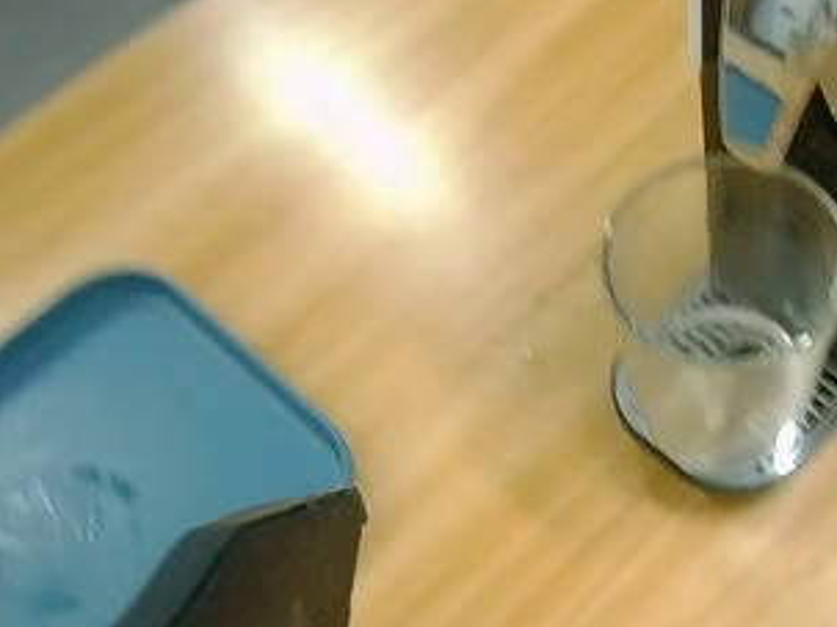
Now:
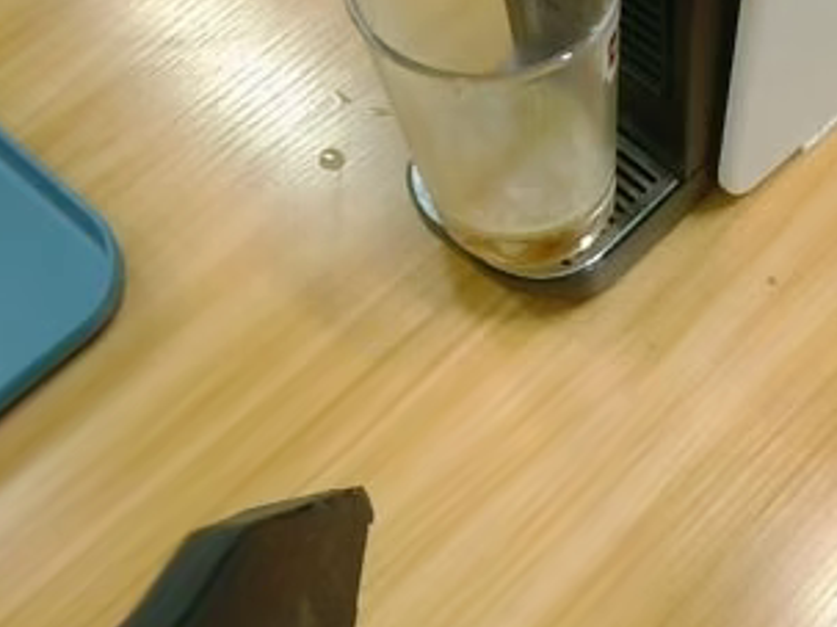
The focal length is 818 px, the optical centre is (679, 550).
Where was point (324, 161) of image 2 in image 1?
[528, 359]
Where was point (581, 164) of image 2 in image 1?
[789, 398]
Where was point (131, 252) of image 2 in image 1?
[355, 451]
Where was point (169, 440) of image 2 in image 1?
out of view
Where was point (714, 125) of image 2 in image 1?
out of view
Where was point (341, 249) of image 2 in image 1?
[542, 446]
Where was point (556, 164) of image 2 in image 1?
[768, 403]
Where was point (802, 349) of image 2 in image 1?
out of view
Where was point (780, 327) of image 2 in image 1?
out of view
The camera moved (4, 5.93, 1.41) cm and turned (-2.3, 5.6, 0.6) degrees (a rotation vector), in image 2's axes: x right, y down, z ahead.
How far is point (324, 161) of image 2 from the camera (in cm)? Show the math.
Match in image 1: (528, 359)
Lens distortion: small
Corrected for the turn = (528, 359) rotated by (2.3, -5.6, -0.6) degrees = (439, 321)
Disparity in y = 321 − 161 = 160 px
Pixels from centre = 321 − 550 = -229 px
Depth = (focal length × move down − pixels from centre × move ahead) ÷ disparity = (818 × 5.93 − (-229) × 1.41) ÷ 160 = (4850.74 − (-322.89)) ÷ 160 = 5173.63 ÷ 160 = 32.3 cm
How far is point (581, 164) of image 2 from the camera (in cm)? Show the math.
Match in image 1: (789, 398)
Lens distortion: small
Corrected for the turn = (789, 398) rotated by (2.3, -5.6, -0.6) degrees = (707, 364)
Disparity in y = 364 − 164 = 200 px
Pixels from centre = 364 − 550 = -186 px
Depth = (focal length × move down − pixels from centre × move ahead) ÷ disparity = (818 × 5.93 − (-186) × 1.41) ÷ 200 = (4850.74 − (-262.26)) ÷ 200 = 5113 ÷ 200 = 25.6 cm
